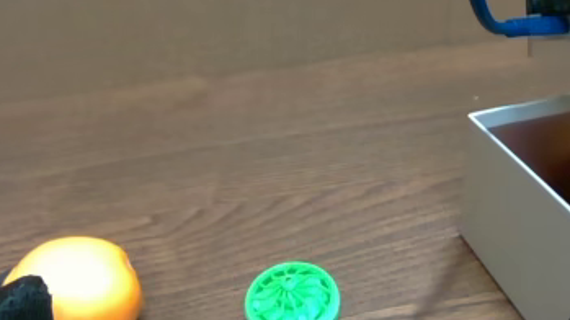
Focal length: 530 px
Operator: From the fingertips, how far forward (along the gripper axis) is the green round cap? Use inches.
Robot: 5.6
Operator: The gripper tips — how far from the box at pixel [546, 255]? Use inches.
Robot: 7.5
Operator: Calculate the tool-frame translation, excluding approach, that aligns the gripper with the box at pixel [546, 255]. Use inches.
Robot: right by 4.3 / down by 3.8
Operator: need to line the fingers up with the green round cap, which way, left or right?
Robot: left
